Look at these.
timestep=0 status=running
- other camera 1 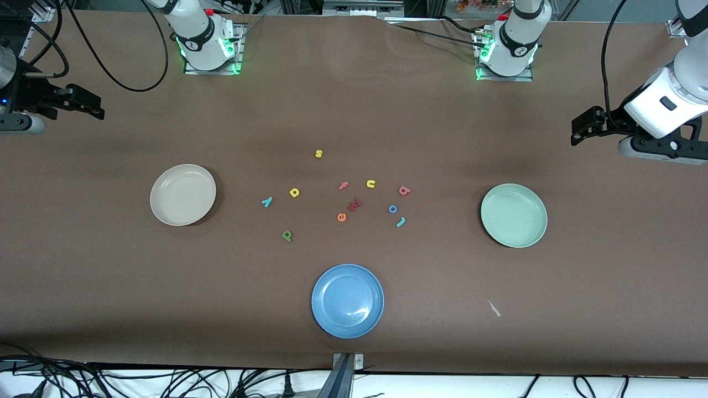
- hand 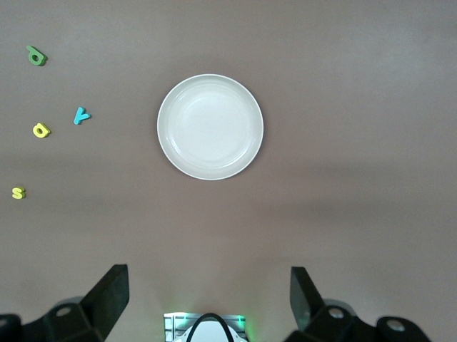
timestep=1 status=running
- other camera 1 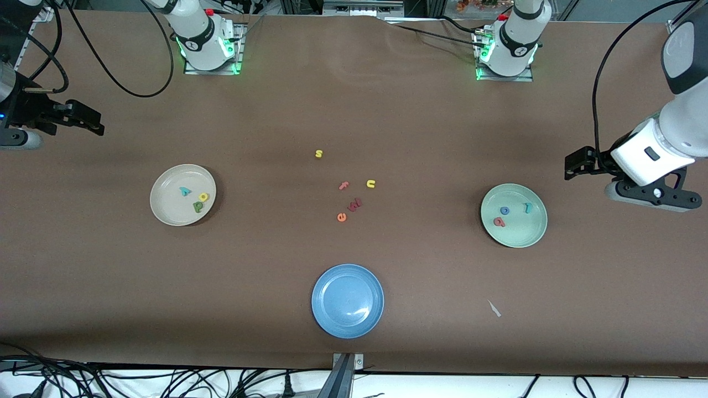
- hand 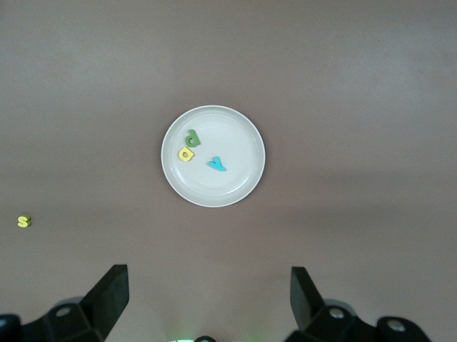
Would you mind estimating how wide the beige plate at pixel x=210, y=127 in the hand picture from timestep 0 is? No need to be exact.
0.20 m
